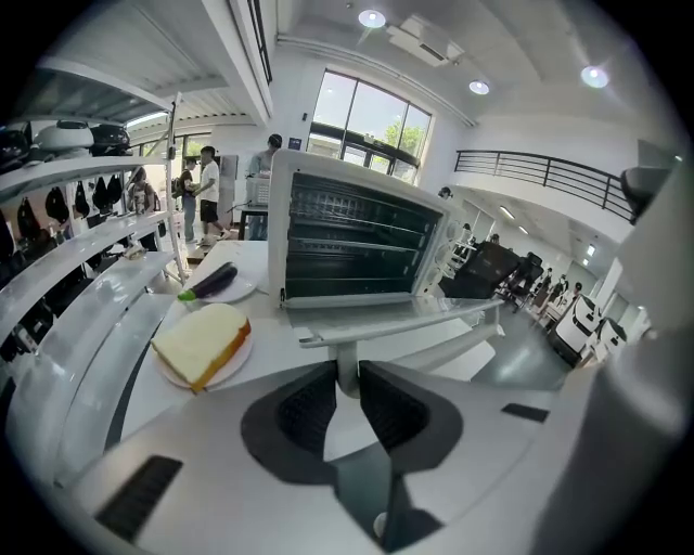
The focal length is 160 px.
The distance between the lens and the surface at (413, 340) is 31.7cm.
The z-distance from the camera to the surface at (300, 302) is 30.5cm.
Relative to the camera, the surface at (232, 169) sits at a depth of 287.4cm.
Measured from the camera, the surface at (311, 163) is 18.3cm away.
Judging by eye, the surface at (460, 284) is 129.2cm from the camera.
From the camera, the surface at (225, 194) is more distant than the surface at (233, 344) by 287.4cm.
Between the surface at (232, 169) and the surface at (300, 302), the distance is 442.9cm.
